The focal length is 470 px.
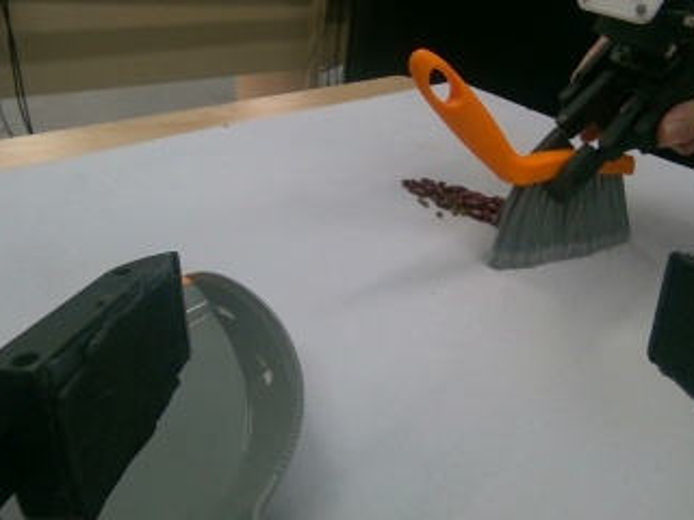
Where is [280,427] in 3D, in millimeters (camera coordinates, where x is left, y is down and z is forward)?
(25, 64, 180)

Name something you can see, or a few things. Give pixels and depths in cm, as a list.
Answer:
- bristles (560,222): 33.5 cm

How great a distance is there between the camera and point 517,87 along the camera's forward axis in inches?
39.12

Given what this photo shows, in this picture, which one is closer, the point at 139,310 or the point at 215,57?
the point at 139,310

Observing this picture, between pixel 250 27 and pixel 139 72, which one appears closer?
pixel 139 72

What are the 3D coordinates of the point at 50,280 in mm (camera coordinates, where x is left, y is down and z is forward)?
(163, 11, 265)

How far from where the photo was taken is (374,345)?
0.252 metres

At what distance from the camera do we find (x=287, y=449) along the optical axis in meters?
0.161

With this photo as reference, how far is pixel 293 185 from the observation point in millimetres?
386

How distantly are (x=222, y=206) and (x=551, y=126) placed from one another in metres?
0.455

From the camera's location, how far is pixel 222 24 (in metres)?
1.539

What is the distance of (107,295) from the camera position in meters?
0.073

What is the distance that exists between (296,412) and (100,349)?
0.119m

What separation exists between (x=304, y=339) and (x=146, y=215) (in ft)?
0.511

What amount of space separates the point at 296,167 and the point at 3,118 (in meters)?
1.315

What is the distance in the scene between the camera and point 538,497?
19.2 centimetres

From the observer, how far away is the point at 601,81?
0.317m

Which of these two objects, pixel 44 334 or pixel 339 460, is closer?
pixel 44 334
